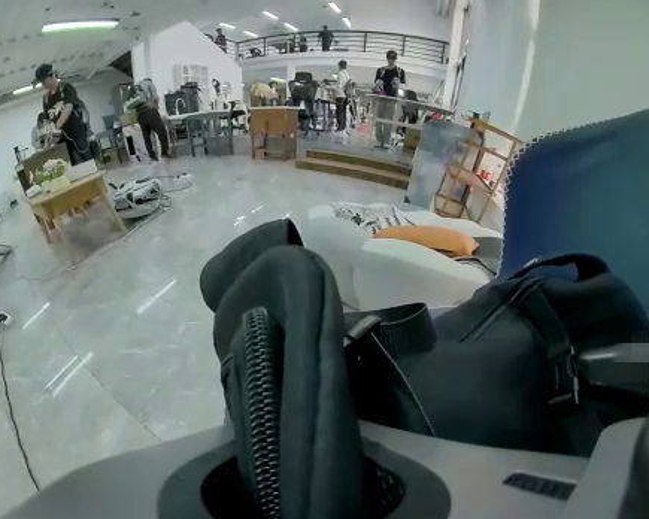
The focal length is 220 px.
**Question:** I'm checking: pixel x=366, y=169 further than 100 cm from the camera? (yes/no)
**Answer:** yes

